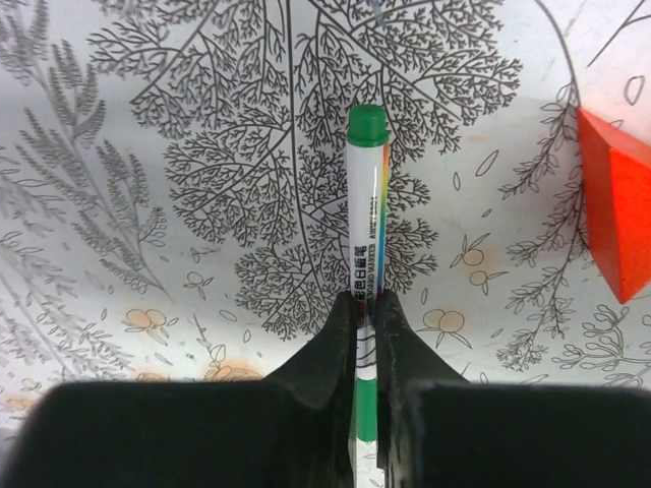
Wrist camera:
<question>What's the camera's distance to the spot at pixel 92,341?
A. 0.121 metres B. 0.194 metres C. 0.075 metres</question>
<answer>B. 0.194 metres</answer>
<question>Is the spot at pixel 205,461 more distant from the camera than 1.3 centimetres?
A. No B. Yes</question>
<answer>B. Yes</answer>
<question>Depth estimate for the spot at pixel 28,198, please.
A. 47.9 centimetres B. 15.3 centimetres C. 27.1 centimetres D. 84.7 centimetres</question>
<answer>B. 15.3 centimetres</answer>
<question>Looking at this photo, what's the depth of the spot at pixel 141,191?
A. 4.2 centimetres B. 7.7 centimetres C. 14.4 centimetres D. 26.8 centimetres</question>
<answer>C. 14.4 centimetres</answer>
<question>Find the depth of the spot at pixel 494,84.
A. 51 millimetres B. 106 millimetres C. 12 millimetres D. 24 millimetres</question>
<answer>B. 106 millimetres</answer>
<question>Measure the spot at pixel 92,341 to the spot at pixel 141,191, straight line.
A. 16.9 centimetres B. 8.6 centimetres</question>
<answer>B. 8.6 centimetres</answer>
